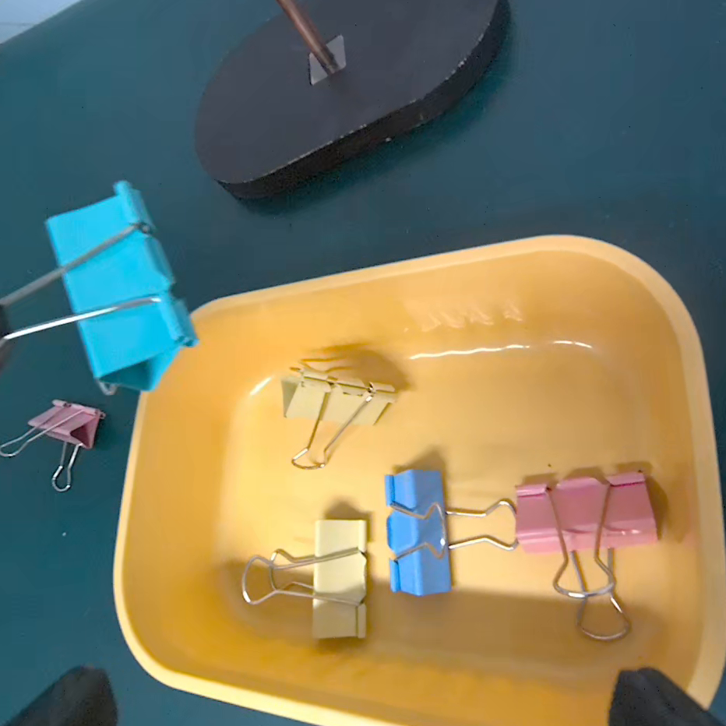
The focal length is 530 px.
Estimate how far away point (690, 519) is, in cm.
16.7
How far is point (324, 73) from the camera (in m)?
0.343
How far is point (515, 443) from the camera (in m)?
0.248
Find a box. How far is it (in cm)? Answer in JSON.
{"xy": [397, 724], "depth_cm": 18.1}
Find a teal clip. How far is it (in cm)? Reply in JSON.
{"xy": [118, 287], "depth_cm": 13.8}
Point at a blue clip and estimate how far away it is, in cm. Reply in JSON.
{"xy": [417, 530], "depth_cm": 24.4}
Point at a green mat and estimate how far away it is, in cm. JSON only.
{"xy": [599, 149], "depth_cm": 26.8}
